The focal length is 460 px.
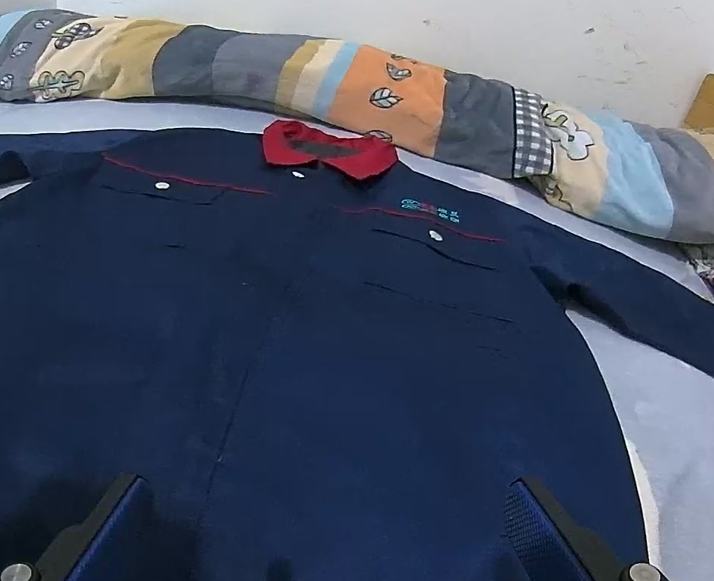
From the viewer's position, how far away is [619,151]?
0.66 m

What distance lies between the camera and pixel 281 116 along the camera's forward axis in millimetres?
701

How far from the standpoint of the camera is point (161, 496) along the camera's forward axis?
169 mm

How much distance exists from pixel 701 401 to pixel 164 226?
55.2cm

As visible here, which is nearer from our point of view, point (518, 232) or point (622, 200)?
point (518, 232)

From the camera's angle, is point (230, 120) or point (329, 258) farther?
point (230, 120)

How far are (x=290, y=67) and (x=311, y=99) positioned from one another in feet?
0.20

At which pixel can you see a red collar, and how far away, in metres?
(328, 147), 0.591 metres

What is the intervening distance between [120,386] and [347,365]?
132 millimetres

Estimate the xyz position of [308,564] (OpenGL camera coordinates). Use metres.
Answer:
(-0.019, -0.114, -0.164)

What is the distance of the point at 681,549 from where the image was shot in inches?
9.11

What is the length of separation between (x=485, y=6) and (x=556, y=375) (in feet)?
3.59

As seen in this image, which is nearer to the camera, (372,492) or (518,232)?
(372,492)

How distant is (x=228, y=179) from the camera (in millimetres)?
448

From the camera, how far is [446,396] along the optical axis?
263 mm

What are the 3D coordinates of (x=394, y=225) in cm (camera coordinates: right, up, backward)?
(3.5, 6.1, -42.1)

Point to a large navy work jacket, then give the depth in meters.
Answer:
(285,374), 0.248 meters

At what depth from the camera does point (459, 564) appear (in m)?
0.17

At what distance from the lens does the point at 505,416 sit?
0.26 meters
